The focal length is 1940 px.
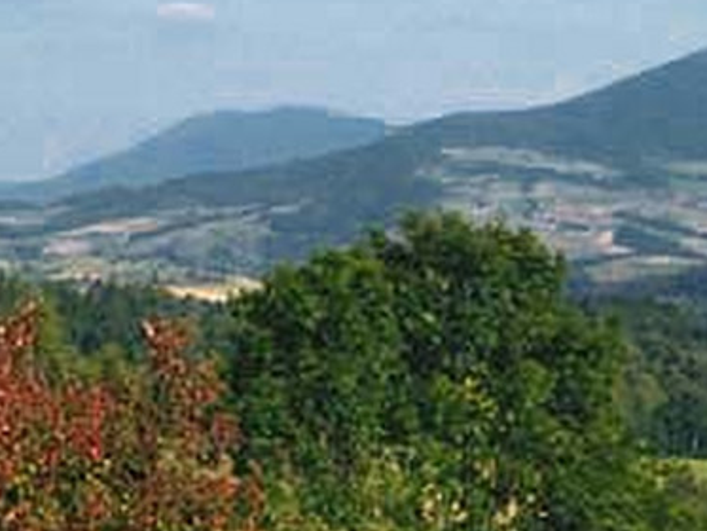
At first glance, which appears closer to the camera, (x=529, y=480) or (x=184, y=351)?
(x=184, y=351)

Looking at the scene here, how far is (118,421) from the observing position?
22452 mm

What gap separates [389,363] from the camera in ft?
130

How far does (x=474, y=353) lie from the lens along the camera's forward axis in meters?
41.2

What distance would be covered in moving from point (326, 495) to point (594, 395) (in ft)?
42.2

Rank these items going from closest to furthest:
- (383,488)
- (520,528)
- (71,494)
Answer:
(71,494), (383,488), (520,528)

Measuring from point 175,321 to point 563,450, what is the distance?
54.5 ft

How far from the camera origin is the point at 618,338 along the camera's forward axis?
42.7 meters

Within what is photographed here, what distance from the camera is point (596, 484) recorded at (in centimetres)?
3970

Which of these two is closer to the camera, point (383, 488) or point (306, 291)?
point (383, 488)

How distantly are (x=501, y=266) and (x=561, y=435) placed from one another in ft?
13.8

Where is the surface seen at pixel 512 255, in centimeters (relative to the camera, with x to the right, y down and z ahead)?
(346, -22, 4217)

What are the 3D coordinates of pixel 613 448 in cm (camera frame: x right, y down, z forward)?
(547, 388, 4067)

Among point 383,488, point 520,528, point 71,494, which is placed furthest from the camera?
point 520,528

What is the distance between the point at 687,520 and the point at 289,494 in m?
18.5

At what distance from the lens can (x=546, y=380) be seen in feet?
132

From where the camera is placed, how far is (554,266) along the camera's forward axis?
4264 cm

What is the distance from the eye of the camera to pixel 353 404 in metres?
38.6

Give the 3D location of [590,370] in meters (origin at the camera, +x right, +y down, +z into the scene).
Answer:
(5.13, 2.29, 41.82)

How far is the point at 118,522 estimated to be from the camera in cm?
2115

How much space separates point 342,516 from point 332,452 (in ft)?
29.6

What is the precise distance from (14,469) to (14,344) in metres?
2.81

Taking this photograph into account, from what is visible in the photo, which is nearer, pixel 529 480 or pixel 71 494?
pixel 71 494
